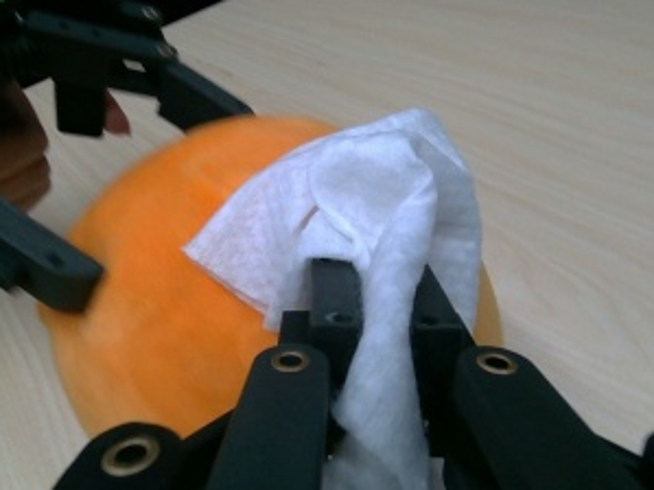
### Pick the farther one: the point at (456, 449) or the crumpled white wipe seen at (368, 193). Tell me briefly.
I'd go with the crumpled white wipe seen at (368, 193).

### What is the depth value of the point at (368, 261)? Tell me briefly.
Somewhere near 8.8 cm.

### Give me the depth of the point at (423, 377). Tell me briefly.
It's roughly 7.7 cm from the lens.

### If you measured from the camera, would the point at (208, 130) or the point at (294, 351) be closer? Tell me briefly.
That would be the point at (294, 351).

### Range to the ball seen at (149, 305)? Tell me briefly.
Around 9.8 cm.

